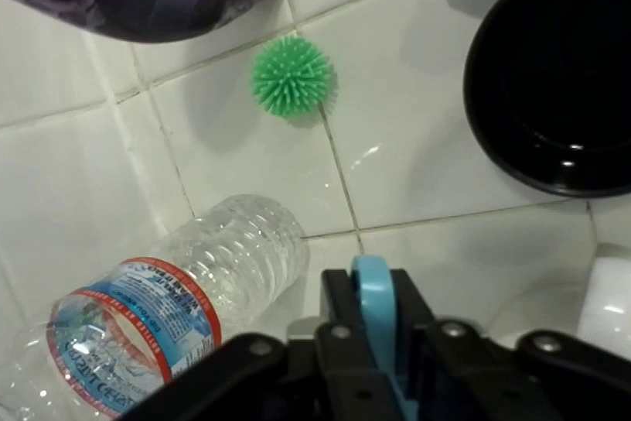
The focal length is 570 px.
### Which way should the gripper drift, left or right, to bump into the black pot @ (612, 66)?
right

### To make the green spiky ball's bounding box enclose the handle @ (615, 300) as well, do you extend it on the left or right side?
right

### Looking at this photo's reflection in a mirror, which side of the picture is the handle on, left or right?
left

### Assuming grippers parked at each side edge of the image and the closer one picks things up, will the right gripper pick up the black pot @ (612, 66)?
yes

